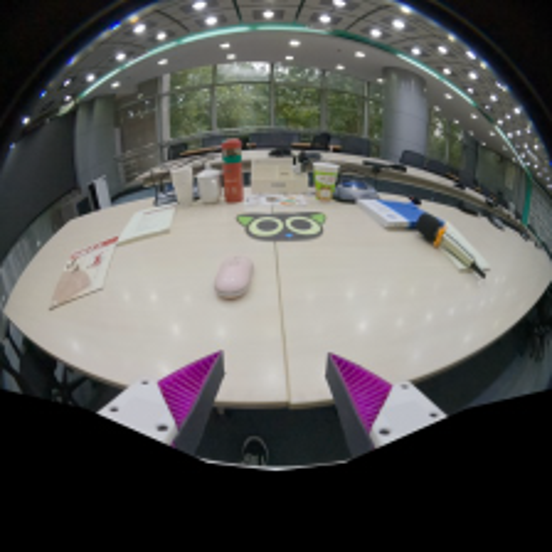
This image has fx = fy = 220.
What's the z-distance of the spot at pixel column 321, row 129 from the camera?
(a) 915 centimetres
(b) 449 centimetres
b
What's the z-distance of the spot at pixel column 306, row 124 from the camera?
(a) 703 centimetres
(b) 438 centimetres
b
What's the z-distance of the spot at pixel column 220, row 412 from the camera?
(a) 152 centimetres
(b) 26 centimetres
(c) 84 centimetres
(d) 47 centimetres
c
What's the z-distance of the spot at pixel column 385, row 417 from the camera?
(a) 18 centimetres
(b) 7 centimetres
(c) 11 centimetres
b
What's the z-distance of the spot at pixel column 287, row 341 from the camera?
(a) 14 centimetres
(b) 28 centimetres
b
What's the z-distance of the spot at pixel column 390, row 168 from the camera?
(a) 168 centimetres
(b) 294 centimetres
a
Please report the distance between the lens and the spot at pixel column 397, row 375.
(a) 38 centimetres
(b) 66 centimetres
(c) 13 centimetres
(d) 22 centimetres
d
